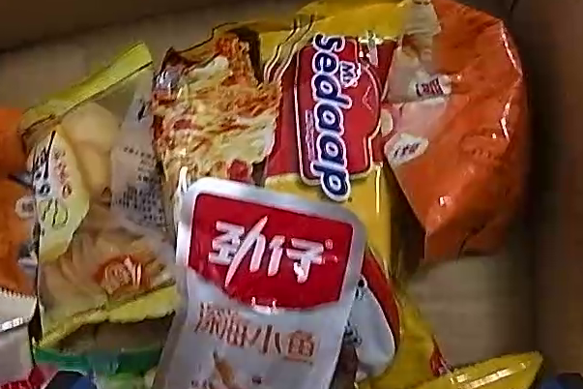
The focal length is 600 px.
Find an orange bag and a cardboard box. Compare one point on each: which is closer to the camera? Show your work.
Orange bag: at (457, 149), depth ≈ 20.5 cm
Cardboard box: at (12, 1), depth ≈ 26.0 cm
Comparison: 20.5 < 26.0
Closer to the camera: orange bag
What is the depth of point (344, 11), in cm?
24.4
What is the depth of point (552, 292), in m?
0.232
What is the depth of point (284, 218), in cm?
22.0
